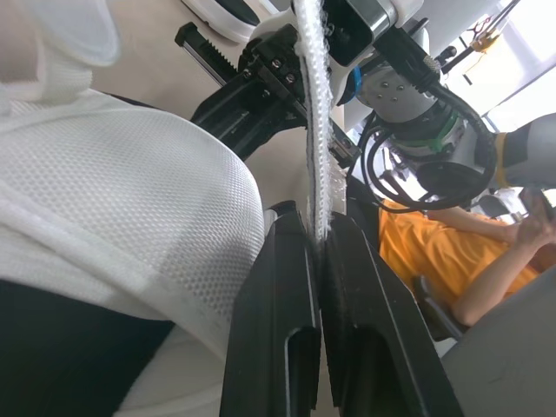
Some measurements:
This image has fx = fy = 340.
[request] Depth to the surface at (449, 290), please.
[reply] 96.0 centimeters
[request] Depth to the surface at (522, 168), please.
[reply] 27.7 centimeters
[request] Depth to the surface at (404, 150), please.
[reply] 30.2 centimeters
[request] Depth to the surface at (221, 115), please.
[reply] 16.8 centimeters
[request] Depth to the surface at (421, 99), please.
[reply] 24.8 centimeters
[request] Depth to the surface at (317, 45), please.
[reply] 6.8 centimeters
